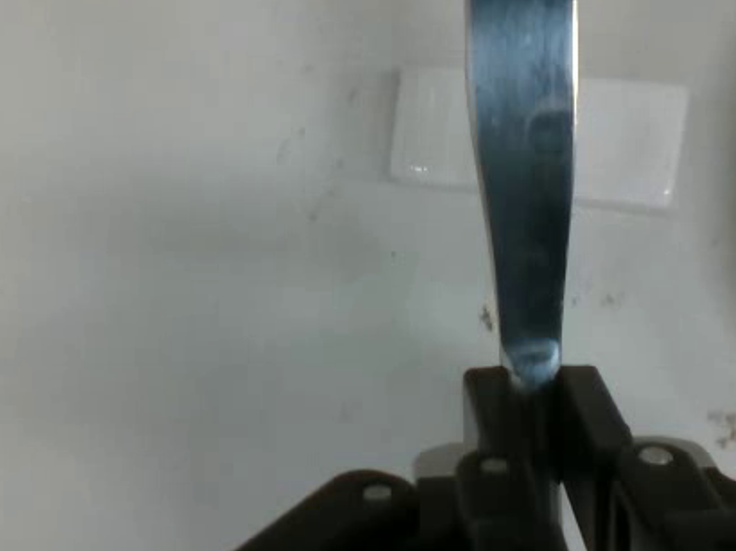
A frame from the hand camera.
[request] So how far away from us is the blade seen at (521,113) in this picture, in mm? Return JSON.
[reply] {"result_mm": 178}
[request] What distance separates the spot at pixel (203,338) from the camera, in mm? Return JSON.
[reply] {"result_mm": 317}
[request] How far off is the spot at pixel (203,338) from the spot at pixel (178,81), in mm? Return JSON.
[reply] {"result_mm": 75}
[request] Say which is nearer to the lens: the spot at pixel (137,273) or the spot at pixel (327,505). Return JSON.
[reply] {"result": "spot at pixel (327,505)"}
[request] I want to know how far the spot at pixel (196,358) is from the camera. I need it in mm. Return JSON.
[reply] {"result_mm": 318}
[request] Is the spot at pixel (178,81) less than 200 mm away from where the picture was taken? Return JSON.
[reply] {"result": false}
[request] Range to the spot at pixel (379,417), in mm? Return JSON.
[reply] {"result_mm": 305}
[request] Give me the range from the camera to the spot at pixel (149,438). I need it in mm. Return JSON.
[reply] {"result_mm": 321}
